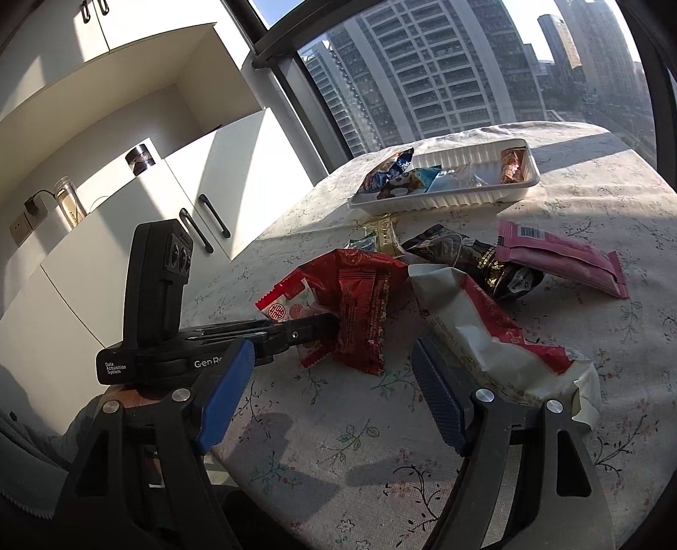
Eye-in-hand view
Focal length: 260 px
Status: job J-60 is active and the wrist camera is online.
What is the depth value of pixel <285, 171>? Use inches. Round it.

About 30 inches

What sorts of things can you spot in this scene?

There are snack packets, a plastic tray, a table with a floral cloth, white cupboards, gripper jaws and a window with tall buildings outside.

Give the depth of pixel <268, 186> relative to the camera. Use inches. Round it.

About 28 inches

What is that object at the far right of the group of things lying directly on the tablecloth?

It is a pink packet.

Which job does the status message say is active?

Job J-60

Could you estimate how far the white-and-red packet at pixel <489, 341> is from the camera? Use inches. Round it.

About 5 inches

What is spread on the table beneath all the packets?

Tablecloth

